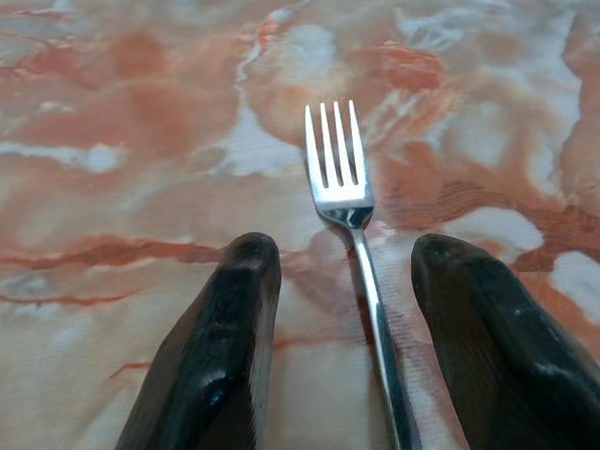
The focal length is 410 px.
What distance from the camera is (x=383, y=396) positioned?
0.114m

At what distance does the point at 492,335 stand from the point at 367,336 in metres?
0.065

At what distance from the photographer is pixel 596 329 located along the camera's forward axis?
0.126 metres

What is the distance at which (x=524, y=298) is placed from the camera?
0.065 metres

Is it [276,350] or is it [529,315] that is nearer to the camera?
[529,315]

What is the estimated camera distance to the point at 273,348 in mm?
123

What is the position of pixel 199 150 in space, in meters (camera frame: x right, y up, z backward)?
(-0.042, 0.031, -0.170)

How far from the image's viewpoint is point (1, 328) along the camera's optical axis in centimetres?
13.0

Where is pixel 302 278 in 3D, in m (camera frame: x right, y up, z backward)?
(0.001, -0.018, -0.136)

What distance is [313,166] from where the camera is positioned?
0.518ft

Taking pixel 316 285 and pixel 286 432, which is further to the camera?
pixel 316 285

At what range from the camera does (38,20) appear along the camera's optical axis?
226 millimetres

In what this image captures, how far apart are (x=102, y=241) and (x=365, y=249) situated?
9.4 centimetres

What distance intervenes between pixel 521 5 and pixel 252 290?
0.247m

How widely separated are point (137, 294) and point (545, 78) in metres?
0.203

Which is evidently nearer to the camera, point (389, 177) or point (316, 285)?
point (316, 285)

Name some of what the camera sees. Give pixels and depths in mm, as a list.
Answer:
- silver fork [344,195]: 150 mm

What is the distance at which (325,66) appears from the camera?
19.8 centimetres
